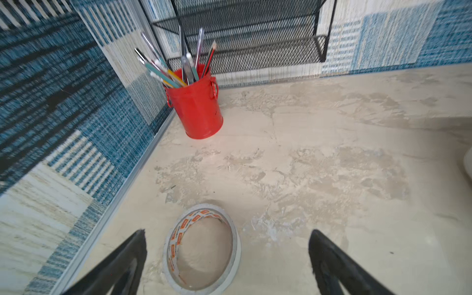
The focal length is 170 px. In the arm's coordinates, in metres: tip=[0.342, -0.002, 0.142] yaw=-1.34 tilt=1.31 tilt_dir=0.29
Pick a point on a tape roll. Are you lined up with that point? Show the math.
Tape roll: at (202, 211)
Where the gripper would land if it went straight down: (251, 282)
Offset right in the picture ≈ -0.056 m
Offset up in the picture ≈ 0.071 m
Picture right, in the arm's axes = (cos(yaw), sin(yaw)) = (cos(-1.34), sin(-1.34)) = (0.229, -0.973)
Picture up, in the arm's axes = (-sin(yaw), cos(yaw)) = (0.973, 0.229)
Move = offset right * picture right + offset up * picture up = -0.056 * (0.229, -0.973) + 0.071 * (0.973, 0.229) = (0.056, 0.071) m
New position = tip + move = (0.342, -0.002) + (0.056, 0.071) = (0.398, 0.069) m
Distance to move = sqrt(0.056^2 + 0.071^2) = 0.090 m
Lined up (within 0.02 m)? 0.090 >= 0.02, so no
